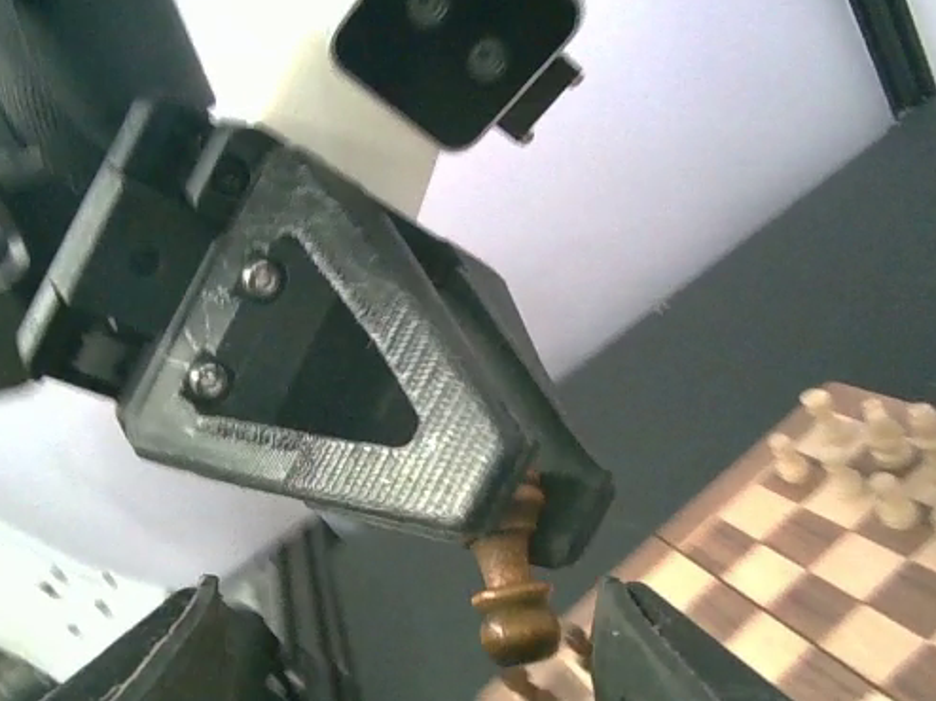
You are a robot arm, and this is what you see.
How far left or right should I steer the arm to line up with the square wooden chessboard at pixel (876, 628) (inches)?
8.0 right
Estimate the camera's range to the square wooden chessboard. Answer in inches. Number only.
12.4
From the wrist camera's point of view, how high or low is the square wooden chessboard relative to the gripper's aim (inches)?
6.6 down
